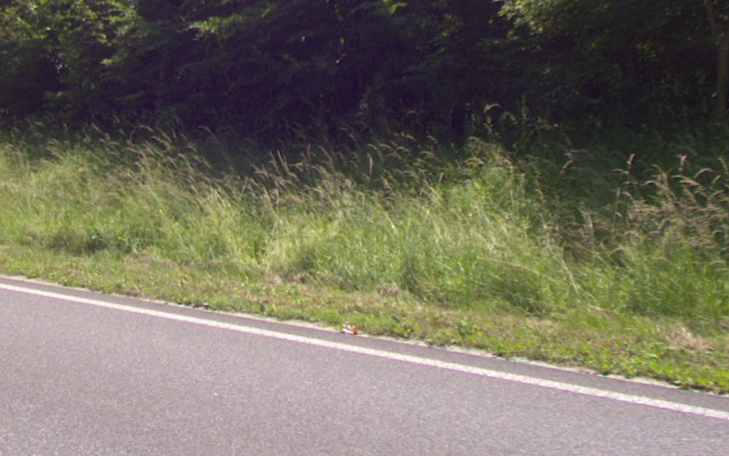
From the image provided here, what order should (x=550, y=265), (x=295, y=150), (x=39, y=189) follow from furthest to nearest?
1. (x=295, y=150)
2. (x=39, y=189)
3. (x=550, y=265)

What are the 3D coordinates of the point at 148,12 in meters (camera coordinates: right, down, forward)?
(-4.52, -4.39, 17.77)

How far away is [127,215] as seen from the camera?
12084mm

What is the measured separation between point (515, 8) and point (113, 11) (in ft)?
23.4

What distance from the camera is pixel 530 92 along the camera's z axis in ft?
44.3

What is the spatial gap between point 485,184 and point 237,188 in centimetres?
336

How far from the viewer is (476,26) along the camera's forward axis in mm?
13578

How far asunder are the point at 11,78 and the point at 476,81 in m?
12.1

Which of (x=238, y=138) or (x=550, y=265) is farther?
(x=238, y=138)

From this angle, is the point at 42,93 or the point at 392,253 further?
the point at 42,93

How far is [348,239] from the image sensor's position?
31.9 feet

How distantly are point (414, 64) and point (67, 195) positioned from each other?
18.6 ft

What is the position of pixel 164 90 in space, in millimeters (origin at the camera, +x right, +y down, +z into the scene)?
(-3736, -2483, 16073)

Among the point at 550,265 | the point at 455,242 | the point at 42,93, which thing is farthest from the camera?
the point at 42,93

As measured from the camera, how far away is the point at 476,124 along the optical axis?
13.8 meters

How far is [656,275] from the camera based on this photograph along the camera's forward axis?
767 centimetres

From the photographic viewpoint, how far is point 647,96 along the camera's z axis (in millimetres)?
12582

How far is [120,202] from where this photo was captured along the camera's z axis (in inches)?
469

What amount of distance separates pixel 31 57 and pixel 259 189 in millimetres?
10083

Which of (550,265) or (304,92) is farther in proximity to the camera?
(304,92)

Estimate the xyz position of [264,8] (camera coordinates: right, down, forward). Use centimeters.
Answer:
(-158, -344, 1390)

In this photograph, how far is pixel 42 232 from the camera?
36.9 feet

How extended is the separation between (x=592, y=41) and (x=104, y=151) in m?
8.60
